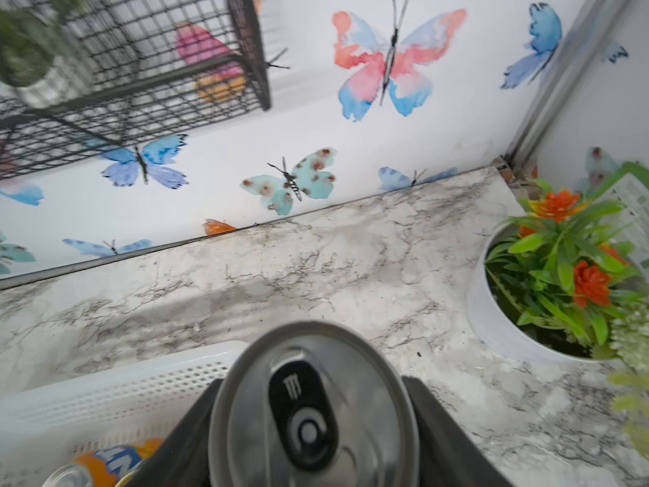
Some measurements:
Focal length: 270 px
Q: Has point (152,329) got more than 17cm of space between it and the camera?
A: Yes.
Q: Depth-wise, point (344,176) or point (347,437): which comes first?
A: Point (347,437).
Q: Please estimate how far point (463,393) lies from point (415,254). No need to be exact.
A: 17cm.
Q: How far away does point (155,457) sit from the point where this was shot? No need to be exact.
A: 6cm.
